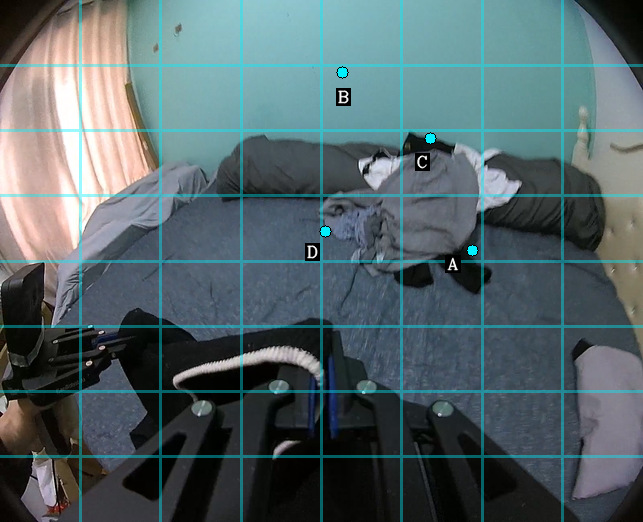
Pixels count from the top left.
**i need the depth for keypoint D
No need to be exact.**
32 inches

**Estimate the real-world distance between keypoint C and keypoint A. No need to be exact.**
23 inches

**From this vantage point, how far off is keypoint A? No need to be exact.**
26 inches

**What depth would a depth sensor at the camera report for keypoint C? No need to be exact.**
35 inches

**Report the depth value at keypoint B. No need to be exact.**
33 inches

